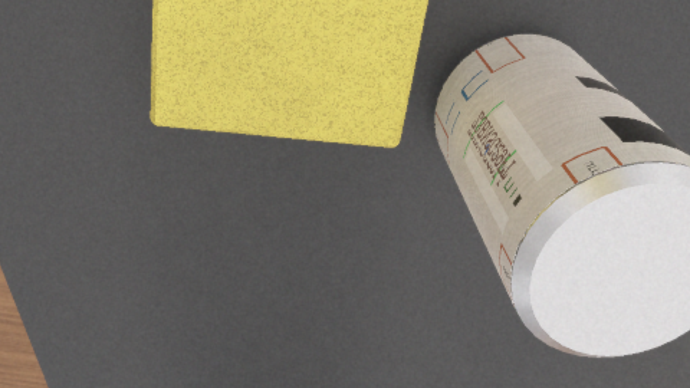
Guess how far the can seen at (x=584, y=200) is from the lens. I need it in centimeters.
20.2 centimetres from the camera.
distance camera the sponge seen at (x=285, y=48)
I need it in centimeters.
Estimated at 27.2 centimetres.
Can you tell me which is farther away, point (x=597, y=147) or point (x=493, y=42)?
That's point (x=493, y=42).
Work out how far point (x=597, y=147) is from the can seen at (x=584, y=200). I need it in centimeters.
The distance is about 2.0 centimetres.
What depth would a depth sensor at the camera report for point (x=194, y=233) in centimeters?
It's about 33.5 centimetres away.
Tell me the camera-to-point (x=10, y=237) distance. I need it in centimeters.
It's 32.8 centimetres away.
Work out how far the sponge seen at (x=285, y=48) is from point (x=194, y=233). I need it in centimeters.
They're about 10.5 centimetres apart.
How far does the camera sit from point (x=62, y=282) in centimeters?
Point (x=62, y=282) sits about 34.2 centimetres away.
